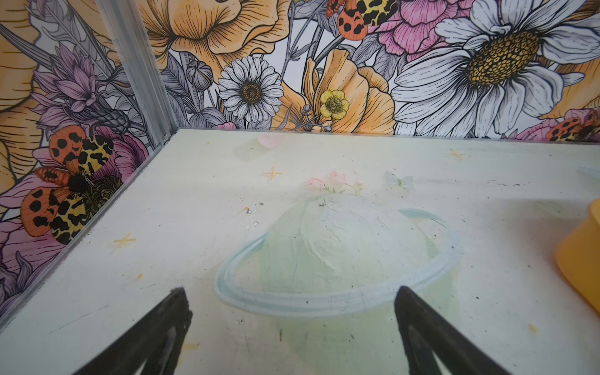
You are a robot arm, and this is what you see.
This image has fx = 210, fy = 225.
How far back from the lens is point (196, 173)? 33.1cm
Quick sanity check: point (383, 113) more than 20cm out from the camera? (yes/no) Yes
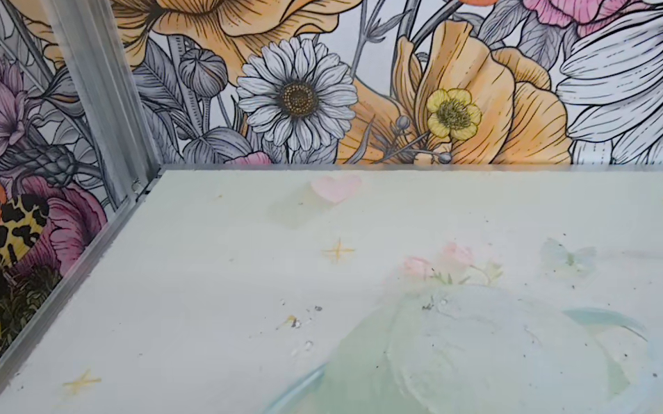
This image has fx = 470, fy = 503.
How far back from the lens is point (207, 204)? 48.3cm
Quick sanity check: point (283, 399) more than 12cm out from the camera? (yes/no) Yes
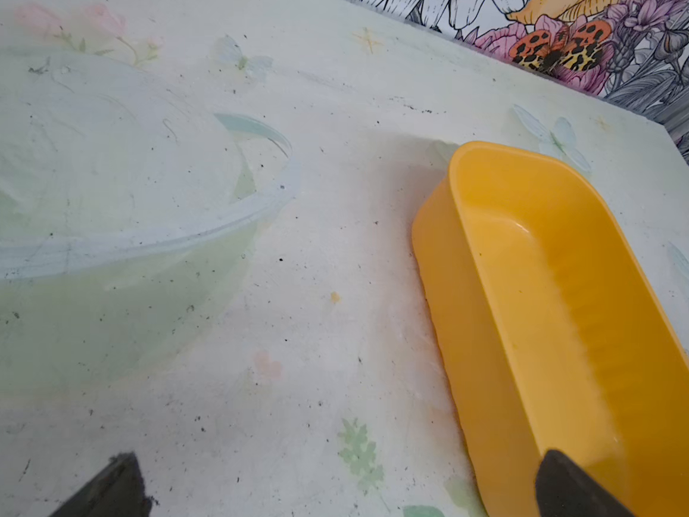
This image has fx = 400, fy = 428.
How far back from the lens is point (0, 206)? 19.7cm
Quick sanity check: point (28, 293) more than 27cm out from the camera? (yes/no) No
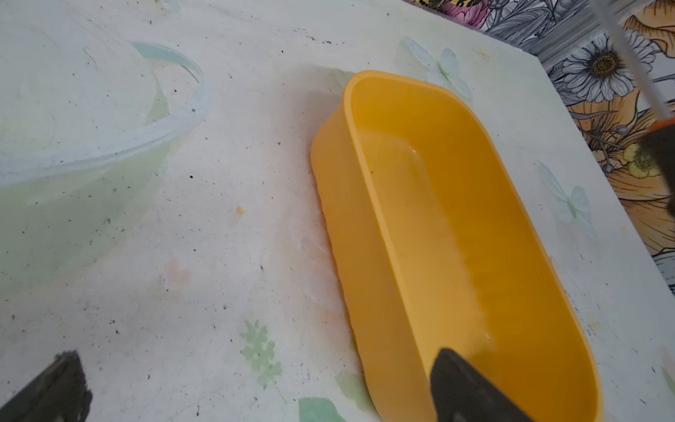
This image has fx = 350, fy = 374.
How far back from the lens is point (18, 134)? 16.7cm
Quick sanity check: point (251, 369) more than 10cm out from the camera? (yes/no) Yes
